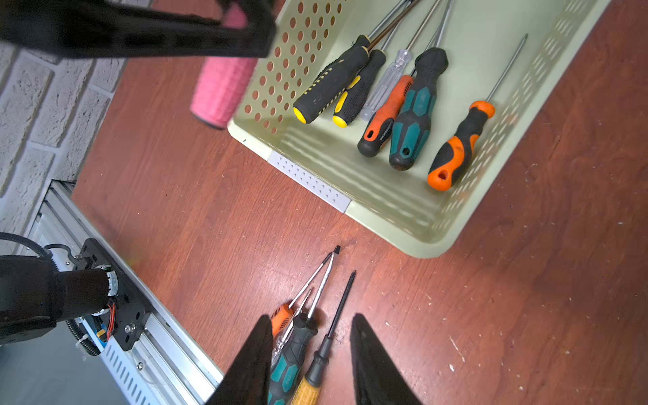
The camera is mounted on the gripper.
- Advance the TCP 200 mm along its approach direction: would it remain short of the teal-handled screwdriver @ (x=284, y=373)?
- no
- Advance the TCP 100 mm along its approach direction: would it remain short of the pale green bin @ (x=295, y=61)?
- yes
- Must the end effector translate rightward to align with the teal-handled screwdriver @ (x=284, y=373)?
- no
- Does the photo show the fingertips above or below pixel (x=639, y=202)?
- below
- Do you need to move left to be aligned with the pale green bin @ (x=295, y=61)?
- yes
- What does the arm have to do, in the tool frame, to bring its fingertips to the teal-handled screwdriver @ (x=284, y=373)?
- left: 32 mm, down: 156 mm and forward: 67 mm
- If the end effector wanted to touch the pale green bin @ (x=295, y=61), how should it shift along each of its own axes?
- left: 25 mm, up: 104 mm and forward: 231 mm
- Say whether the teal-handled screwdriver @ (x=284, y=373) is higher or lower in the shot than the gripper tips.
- lower
